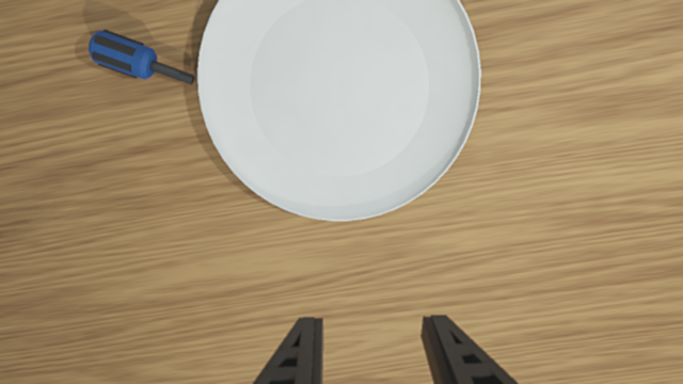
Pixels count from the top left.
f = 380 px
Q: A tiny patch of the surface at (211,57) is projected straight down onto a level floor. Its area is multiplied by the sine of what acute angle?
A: 56 degrees
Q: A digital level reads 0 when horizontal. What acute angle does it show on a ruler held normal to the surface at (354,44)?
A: 90 degrees
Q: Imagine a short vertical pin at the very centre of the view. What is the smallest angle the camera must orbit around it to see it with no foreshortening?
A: 64 degrees
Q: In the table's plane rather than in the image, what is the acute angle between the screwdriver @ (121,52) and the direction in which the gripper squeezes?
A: 20 degrees
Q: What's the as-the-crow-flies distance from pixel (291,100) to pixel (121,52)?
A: 133 millimetres
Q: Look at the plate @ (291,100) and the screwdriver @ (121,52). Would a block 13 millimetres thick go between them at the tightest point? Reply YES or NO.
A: NO
